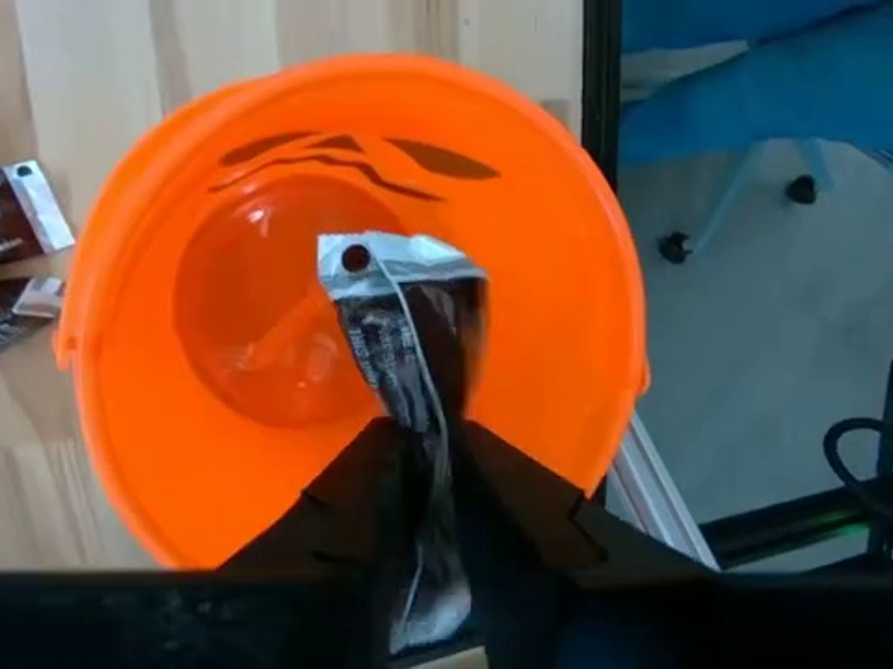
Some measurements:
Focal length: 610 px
**Question:** Dragging a cursor across the photo from the left edge to the right edge, which would it pass first, the orange cup at <144, 428> or the dark-wrapped candy bar at <395, 318>?
**Answer:** the orange cup

**Question:** With only the camera's flash as light, would the orange cup at <144, 428> receive more flash light than the dark-wrapped candy bar at <395, 318>?
**Answer:** no

**Question:** Is the strip of image to the left of the orange cup at <144, 428> wider than the strip to its right?
**Answer:** no

**Question:** Plotting raw top-origin pixel (x, y) centers on a standard y-up chart, which point sits nearer the chart's top, the orange cup at <144, 428> or the dark-wrapped candy bar at <395, 318>?
**Answer:** the orange cup

**Question:** Which of the orange cup at <144, 428> or the dark-wrapped candy bar at <395, 318> would a wiper moving downward from the image's top border reach sooner?
**Answer:** the dark-wrapped candy bar

